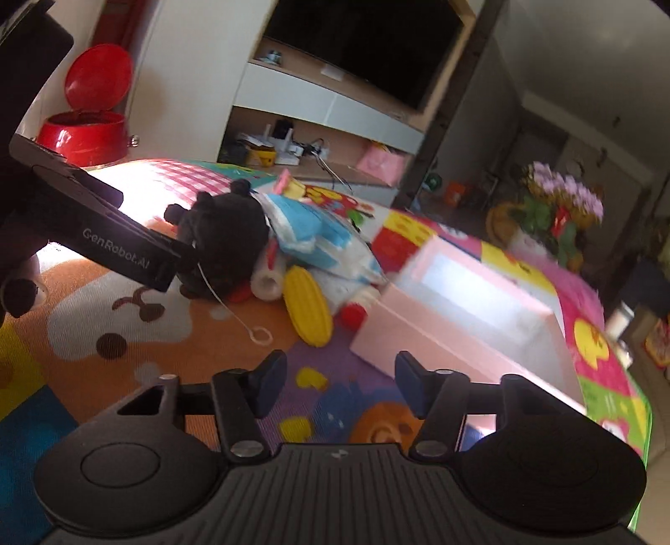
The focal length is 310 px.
viewer distance to the yellow toy corn cob (mm): 233
viewer distance to the pink box (mm): 367
viewer distance to the white roll at column 268, row 275 (mm): 241
approx. length of the white roll at column 268, row 275 (mm): 51
d(the white roll at column 268, row 275, the pink box at column 506, row 336) (mm): 312
gripper opening for the yellow toy corn cob (mm): 29
approx. length of the yellow toy corn cob (mm): 66
the white roll at column 268, row 275 width across (mm): 24
